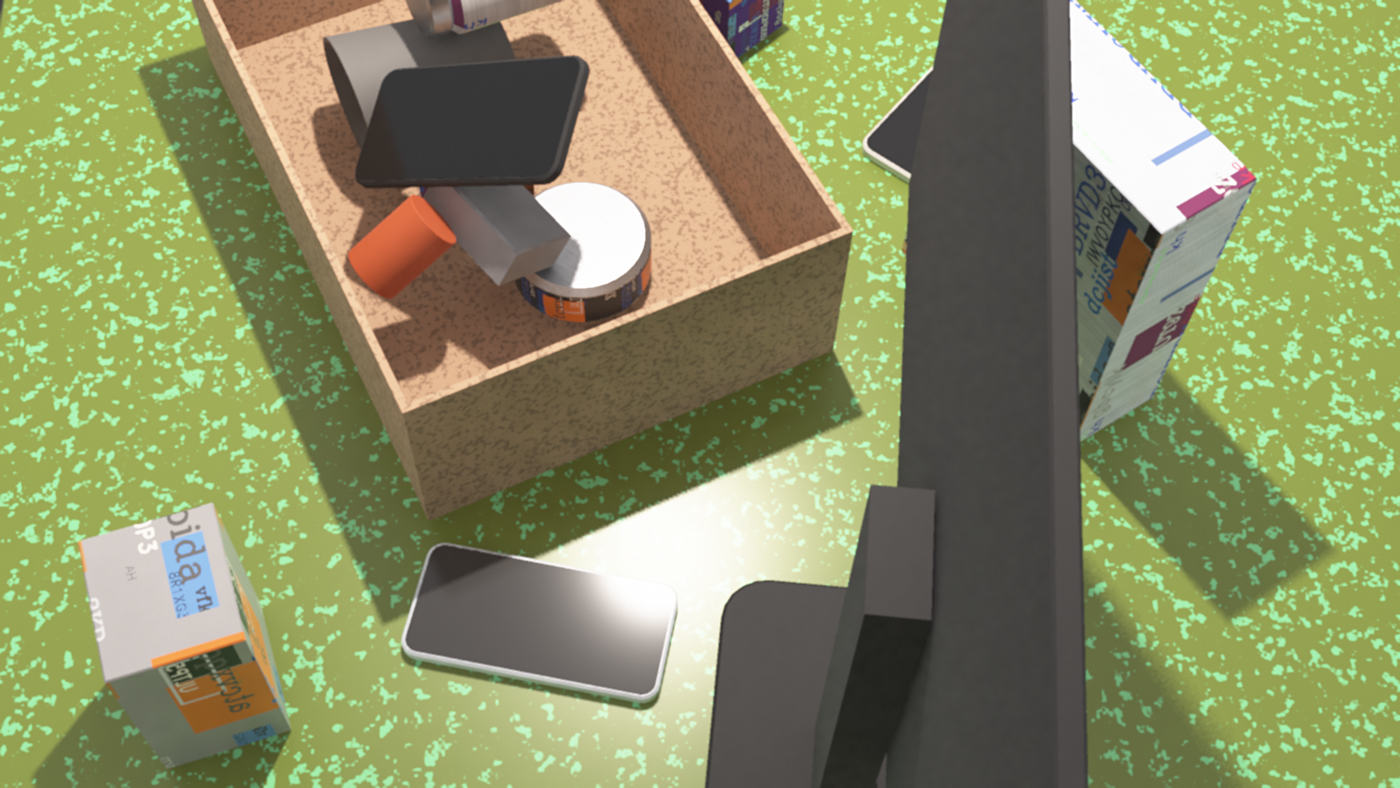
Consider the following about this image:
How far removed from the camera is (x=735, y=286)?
3.041 feet

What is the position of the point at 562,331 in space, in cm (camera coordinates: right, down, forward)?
(-8.2, -3.7, 104.0)

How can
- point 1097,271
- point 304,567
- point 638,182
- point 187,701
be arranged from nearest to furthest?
point 187,701 → point 1097,271 → point 304,567 → point 638,182

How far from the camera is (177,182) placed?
109.4 centimetres

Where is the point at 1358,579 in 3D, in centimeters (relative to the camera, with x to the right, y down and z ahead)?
(36.8, 10.4, 97.1)

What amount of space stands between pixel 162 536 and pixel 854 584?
1.124 ft

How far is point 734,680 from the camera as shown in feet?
3.021

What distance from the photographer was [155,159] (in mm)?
1103

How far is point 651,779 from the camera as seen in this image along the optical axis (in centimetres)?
90.2

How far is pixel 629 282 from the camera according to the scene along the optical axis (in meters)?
1.023

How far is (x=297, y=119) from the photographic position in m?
1.118

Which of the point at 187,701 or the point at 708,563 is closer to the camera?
the point at 187,701

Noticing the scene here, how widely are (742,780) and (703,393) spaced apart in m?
0.230

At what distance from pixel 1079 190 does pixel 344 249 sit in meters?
0.452

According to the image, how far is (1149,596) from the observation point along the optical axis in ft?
3.158

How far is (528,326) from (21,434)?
0.974ft

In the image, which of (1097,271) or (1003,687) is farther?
(1097,271)
